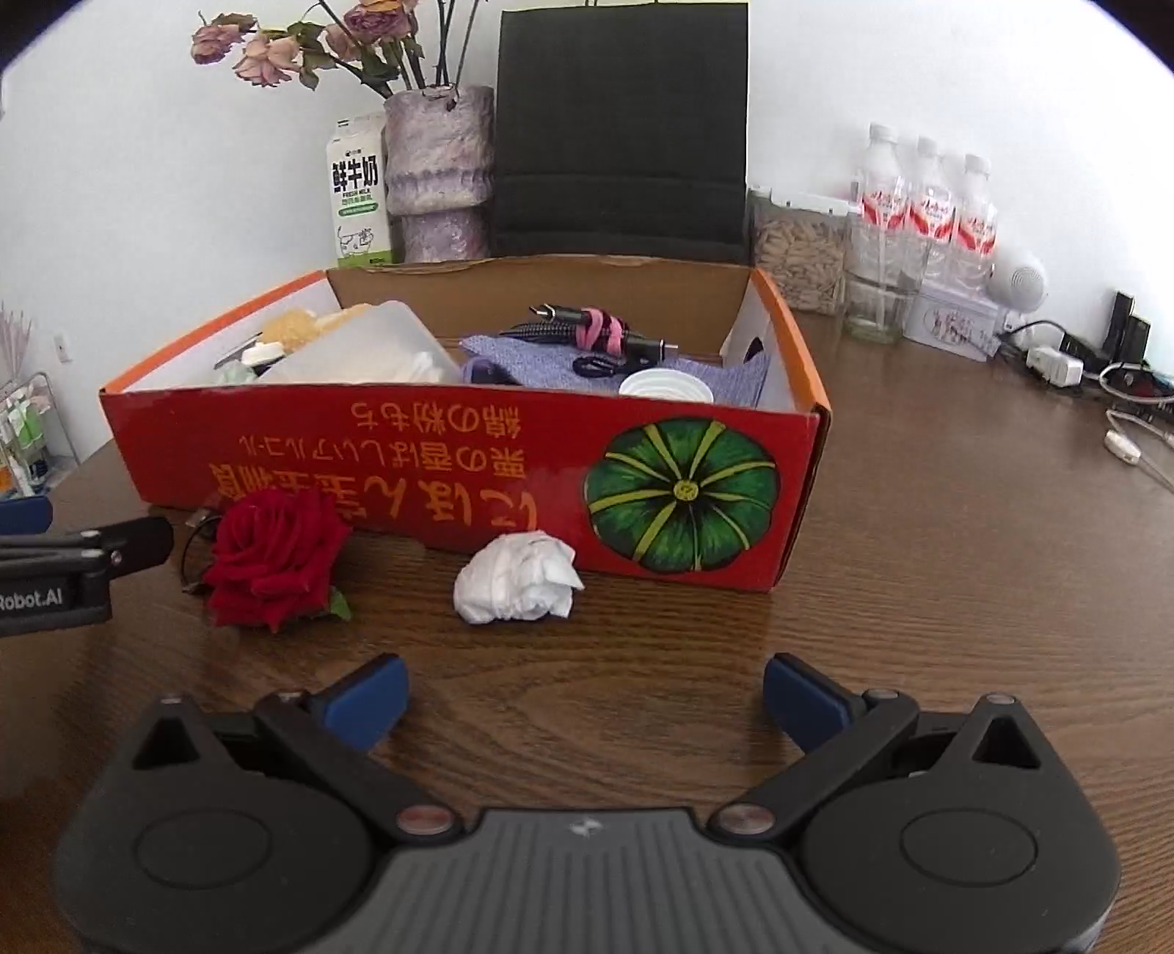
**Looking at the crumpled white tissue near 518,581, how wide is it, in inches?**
Best guess: 1.1 inches.

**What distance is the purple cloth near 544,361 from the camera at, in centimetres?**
About 25.1 centimetres.

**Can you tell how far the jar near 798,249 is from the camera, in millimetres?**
About 463 millimetres from the camera.

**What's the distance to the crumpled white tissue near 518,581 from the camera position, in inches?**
6.5 inches.

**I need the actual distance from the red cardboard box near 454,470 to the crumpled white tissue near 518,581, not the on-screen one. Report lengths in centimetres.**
Estimated: 4.3 centimetres.

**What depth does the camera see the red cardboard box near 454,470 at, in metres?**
Estimated at 0.175 metres.

